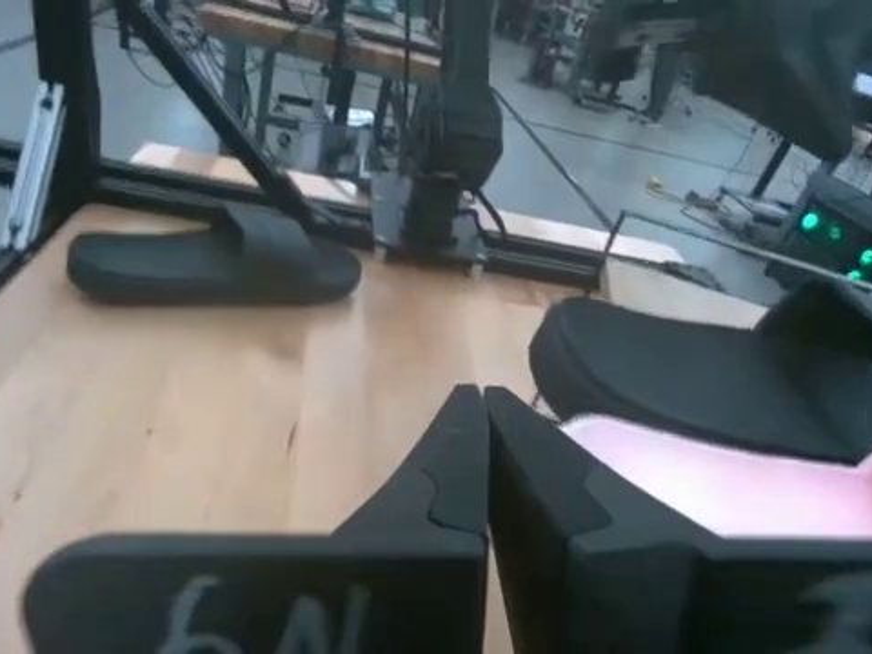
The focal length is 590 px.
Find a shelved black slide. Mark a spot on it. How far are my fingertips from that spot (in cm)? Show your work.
Where the fingertips would meet: at (471, 425), depth ≈ 10.9 cm
Shelved black slide: at (247, 262), depth ≈ 47.6 cm
Forward = object depth - fingertip depth = 47.6 - 10.9 = 36.7 cm
Right of the fingertips ≈ -14.4 cm
Down from the fingertips ≈ -6.9 cm
Straight-line distance = sqrt(forward^2 + right^2 + down^2) = sqrt(36.7^2 + (-14.4)^2 + (-6.9)^2) = 40.0 cm
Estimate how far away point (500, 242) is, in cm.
68.5
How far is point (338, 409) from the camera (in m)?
0.422
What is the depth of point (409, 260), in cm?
63.7
